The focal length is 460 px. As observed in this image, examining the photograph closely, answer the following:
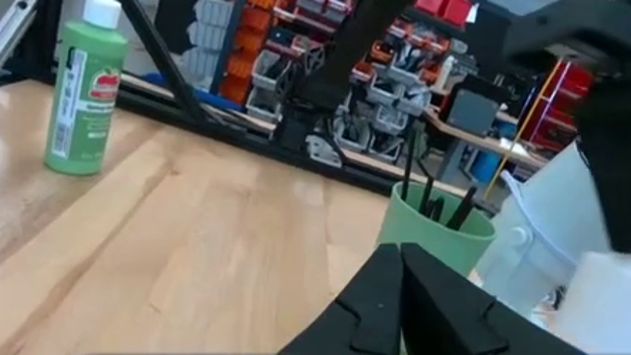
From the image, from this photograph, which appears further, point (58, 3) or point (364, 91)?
point (364, 91)

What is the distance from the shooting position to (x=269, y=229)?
19.18 inches

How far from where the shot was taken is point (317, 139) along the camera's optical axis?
72.0 cm

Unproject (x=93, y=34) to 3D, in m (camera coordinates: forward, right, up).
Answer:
(0.398, -0.183, 0.118)

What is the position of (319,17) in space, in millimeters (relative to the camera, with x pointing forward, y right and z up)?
(2177, 21, 747)

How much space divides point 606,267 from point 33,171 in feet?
1.51

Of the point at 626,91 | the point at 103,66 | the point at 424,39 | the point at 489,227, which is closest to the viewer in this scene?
the point at 626,91

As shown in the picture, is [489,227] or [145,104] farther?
[145,104]

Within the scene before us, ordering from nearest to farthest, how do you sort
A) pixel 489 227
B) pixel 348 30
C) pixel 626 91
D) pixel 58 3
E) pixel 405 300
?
pixel 405 300 → pixel 626 91 → pixel 489 227 → pixel 348 30 → pixel 58 3

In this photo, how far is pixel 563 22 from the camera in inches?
7.40

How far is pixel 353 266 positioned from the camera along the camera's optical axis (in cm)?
47.5

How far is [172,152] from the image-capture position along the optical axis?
1.920 feet

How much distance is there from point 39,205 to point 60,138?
0.234 ft

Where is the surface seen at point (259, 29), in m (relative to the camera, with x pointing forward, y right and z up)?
(2.428, -0.284, 0.767)

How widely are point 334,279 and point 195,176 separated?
210mm

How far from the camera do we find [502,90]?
85.20 inches

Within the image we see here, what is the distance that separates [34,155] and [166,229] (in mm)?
158

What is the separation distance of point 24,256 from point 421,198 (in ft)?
0.92

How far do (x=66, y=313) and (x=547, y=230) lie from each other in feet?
1.21

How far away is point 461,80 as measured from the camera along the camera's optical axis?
7.080 feet

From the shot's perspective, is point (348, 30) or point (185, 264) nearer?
point (185, 264)

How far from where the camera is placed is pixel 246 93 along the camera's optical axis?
254.1cm

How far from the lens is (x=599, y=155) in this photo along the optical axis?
22.6cm
